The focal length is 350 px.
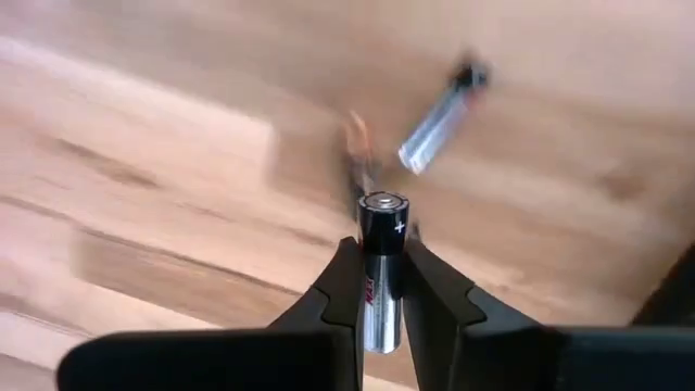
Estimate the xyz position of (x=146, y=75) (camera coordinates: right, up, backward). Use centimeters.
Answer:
(-10.8, 6.2, -18.1)

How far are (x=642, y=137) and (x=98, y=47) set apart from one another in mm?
268

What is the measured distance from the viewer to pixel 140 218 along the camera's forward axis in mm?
210

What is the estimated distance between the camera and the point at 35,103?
195mm

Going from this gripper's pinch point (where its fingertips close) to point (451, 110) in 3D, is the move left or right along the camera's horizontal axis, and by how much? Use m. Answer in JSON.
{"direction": "right", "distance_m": 0.035}

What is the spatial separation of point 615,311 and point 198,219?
0.239 metres

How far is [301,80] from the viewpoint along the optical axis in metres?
0.171

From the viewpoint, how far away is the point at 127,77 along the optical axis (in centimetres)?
18.3

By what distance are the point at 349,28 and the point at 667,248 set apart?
0.190 m

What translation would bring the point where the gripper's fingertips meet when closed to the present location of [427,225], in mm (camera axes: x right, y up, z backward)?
(28, 3, -78)

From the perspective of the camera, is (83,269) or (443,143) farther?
(83,269)

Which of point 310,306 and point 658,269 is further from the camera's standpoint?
point 658,269

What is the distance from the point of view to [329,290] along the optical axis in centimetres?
7.2

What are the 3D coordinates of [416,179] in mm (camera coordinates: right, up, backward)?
(32, 8, -180)

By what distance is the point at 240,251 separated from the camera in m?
0.208

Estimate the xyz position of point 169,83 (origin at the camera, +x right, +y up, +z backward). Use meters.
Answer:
(-0.095, 0.058, -0.180)

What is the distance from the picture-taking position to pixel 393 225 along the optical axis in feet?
0.307

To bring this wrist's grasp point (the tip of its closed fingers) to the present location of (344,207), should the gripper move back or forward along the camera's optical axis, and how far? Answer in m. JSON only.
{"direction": "forward", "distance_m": 0.081}

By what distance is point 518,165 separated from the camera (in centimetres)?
17.1

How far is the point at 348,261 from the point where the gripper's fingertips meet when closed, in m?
0.025

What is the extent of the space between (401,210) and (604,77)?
127 mm

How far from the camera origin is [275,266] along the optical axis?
20.9 cm

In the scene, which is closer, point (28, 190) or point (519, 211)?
point (519, 211)

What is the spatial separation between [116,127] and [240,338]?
205 mm

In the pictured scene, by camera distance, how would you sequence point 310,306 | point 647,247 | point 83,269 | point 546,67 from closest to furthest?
point 310,306, point 546,67, point 647,247, point 83,269

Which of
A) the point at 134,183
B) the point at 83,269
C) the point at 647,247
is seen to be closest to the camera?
the point at 647,247

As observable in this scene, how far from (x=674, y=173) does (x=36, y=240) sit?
363 mm
